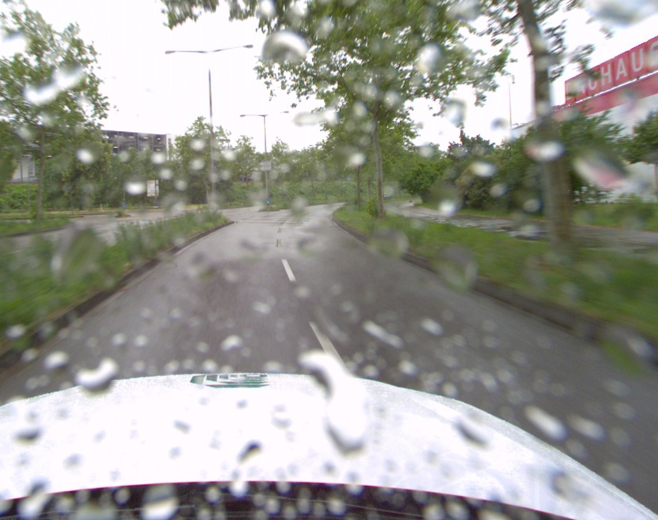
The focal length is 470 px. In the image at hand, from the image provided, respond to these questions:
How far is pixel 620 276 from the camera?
7.47m

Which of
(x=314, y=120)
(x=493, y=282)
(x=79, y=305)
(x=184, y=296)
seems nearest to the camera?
(x=79, y=305)

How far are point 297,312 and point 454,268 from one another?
14.9 feet

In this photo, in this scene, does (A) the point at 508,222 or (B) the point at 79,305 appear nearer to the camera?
(B) the point at 79,305

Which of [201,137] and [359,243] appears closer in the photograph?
[359,243]

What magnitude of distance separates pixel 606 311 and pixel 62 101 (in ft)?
83.0

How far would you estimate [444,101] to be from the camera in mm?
20735

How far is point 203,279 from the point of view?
8890mm

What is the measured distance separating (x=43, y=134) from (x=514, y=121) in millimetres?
56838

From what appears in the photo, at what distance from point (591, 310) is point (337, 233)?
14654mm

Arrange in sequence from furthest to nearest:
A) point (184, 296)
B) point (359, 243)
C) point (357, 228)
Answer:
point (357, 228)
point (359, 243)
point (184, 296)

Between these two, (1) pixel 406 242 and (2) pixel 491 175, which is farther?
(2) pixel 491 175

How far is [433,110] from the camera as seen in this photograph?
2104 cm

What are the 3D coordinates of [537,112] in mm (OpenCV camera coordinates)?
(3809, -2803, 9735)

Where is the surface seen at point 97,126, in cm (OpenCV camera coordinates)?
(-1378, -770, 2522)

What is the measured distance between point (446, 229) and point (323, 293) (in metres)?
10.0

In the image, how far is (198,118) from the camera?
5231cm

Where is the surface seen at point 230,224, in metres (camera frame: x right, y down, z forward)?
(-5.66, -1.91, 26.13)

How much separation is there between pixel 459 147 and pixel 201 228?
6062cm

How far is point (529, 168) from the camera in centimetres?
2408

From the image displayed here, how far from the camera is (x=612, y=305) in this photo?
6708 mm

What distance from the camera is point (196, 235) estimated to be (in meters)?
17.0

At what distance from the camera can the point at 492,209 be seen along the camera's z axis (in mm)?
30517
